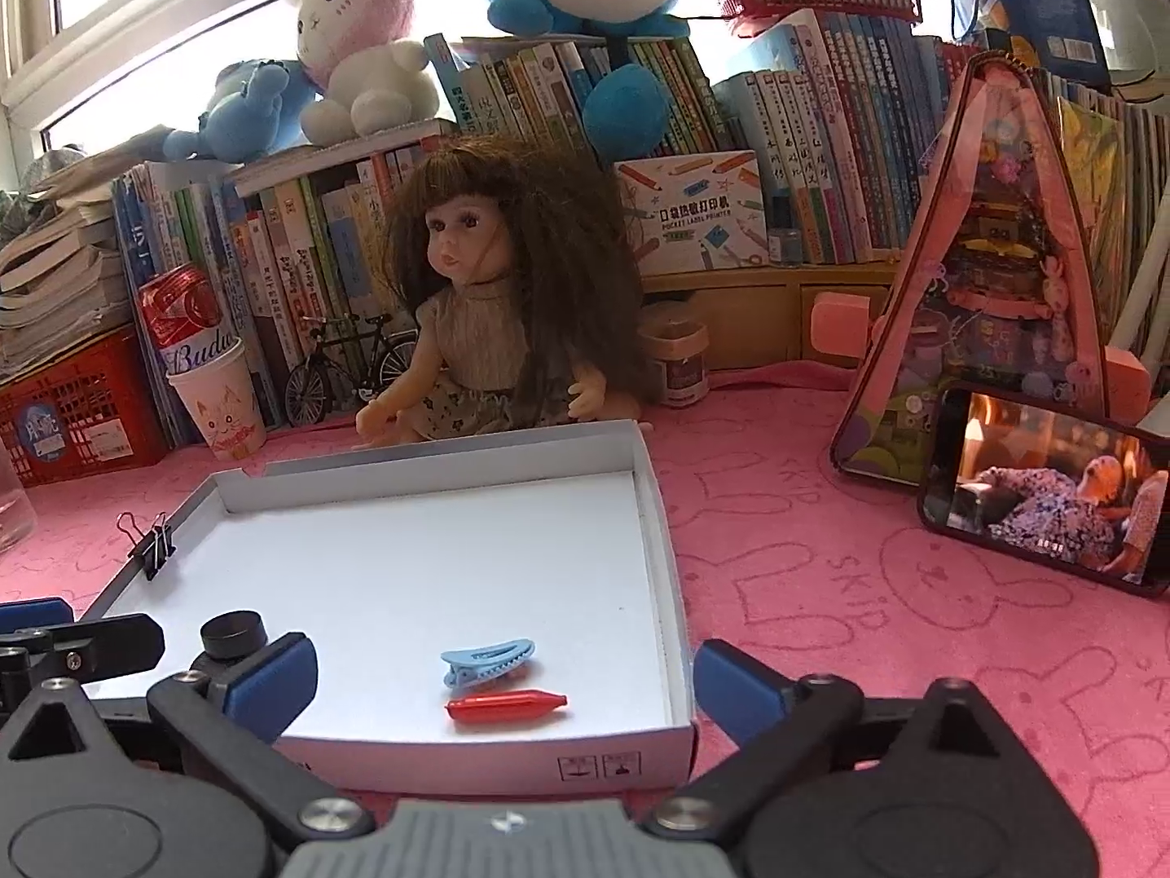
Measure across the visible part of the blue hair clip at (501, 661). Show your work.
Physical size ≈ 3.4 cm
Opposite edges: (449, 671), (530, 657)
Size in pixels = √((530 − 449)² + (671 − 657)²) = 82 px
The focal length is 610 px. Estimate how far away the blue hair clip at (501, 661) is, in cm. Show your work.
Depth = focal length × physical size / size in pixels = 610 × 3.4 / 82 = 25.3 cm
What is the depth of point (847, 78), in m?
0.368
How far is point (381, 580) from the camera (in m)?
0.321
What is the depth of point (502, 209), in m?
0.366
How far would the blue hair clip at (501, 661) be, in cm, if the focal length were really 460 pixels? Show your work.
Depth = focal length × physical size / size in pixels = 460 × 3.4 / 82 = 19.1 cm
